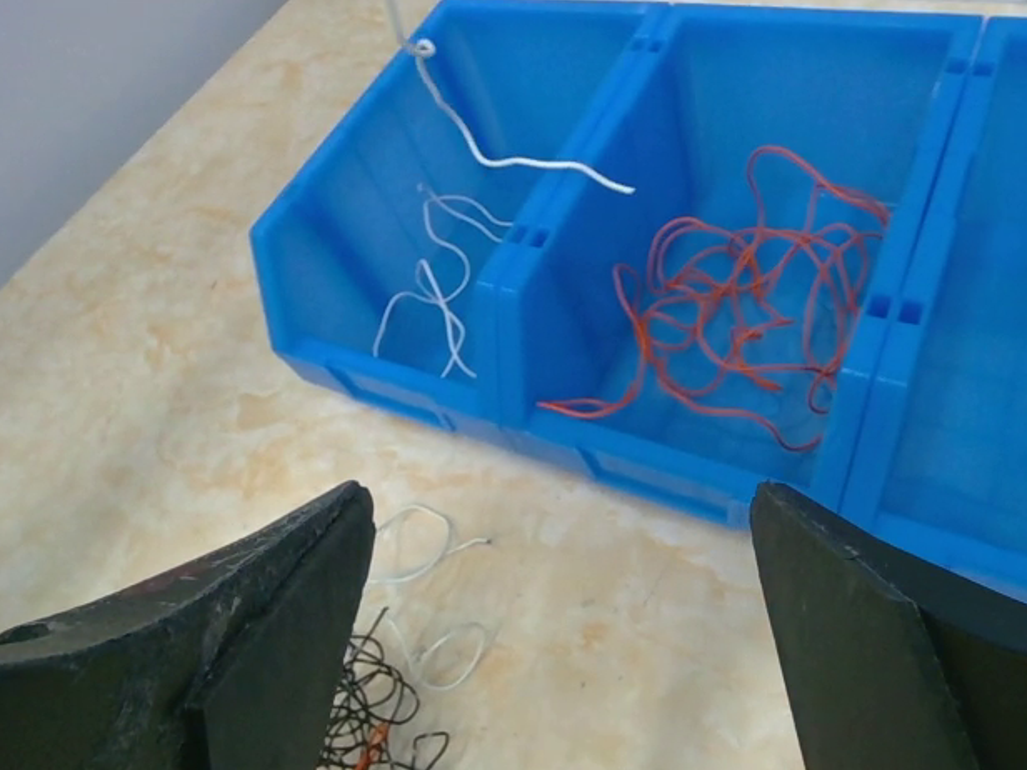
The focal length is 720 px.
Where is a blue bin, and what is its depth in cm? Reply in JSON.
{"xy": [831, 85], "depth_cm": 36.8}
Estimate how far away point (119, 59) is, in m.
0.66
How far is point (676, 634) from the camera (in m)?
0.32
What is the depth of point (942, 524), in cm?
31.8
